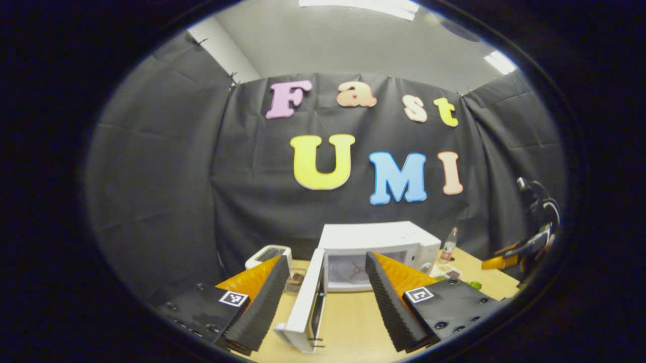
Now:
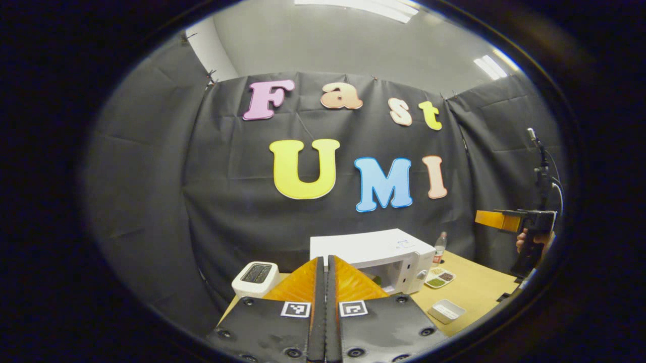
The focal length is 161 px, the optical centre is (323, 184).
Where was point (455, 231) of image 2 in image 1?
[470, 229]
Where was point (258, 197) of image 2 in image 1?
[279, 188]
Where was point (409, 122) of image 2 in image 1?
[424, 118]
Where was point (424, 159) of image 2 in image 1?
[439, 155]
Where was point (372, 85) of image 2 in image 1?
[386, 84]
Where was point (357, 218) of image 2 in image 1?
[371, 209]
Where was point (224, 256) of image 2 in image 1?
[243, 240]
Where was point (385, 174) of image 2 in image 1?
[400, 168]
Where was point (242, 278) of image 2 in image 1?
[256, 259]
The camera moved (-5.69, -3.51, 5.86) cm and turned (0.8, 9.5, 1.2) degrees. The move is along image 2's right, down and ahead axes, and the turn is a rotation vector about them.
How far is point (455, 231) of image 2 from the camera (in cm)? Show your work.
In image 1: (470, 229)
Lens distortion: too large to triangulate
Estimated depth ≈ 83.7 cm
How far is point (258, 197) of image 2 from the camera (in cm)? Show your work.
In image 1: (279, 188)
Lens distortion: small
Corrected for the turn = (279, 188) rotated by (-0.8, -9.5, -1.2) degrees = (249, 192)
Parallax in x = 249 − 258 = -9 px, too small to triangulate
Estimated depth ≈ 72.9 cm
